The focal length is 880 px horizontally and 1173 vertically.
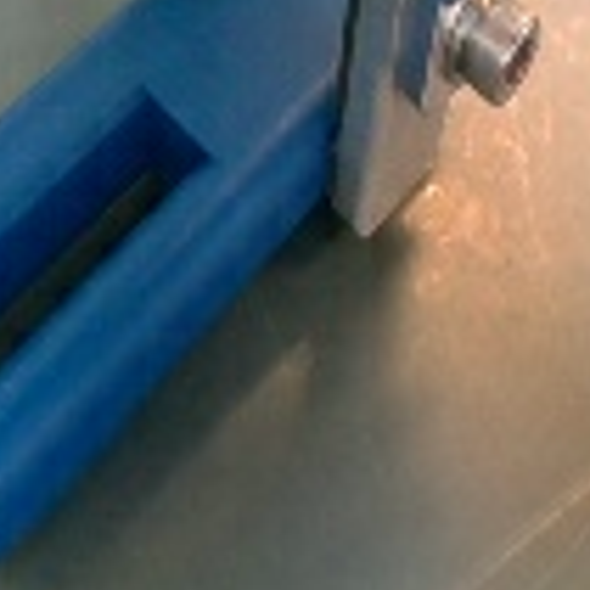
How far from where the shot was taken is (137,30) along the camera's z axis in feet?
0.480

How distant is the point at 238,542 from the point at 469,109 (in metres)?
0.076

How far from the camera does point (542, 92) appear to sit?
0.547 feet

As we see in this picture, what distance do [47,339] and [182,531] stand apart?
2.8 centimetres

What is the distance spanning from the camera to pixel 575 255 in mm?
151

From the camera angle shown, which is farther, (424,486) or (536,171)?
(536,171)

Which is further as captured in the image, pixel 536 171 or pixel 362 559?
pixel 536 171

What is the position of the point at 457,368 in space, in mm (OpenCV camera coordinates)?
(25, 8, 140)

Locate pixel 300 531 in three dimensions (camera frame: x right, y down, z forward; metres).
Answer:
(0.001, 0.025, 0.126)

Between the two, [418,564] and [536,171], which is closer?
[418,564]

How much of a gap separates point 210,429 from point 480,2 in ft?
0.198

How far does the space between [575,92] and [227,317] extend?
0.245ft

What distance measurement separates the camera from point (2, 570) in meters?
0.121

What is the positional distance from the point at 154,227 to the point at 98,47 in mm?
30

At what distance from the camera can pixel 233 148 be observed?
0.136 m

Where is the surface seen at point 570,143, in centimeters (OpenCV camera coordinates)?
(4.9, -2.1, 16.2)

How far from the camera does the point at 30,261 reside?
0.452 feet

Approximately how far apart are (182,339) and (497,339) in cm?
5.0

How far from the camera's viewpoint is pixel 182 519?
4.96 inches

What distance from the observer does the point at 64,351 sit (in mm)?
120

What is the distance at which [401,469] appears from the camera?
13.2 centimetres
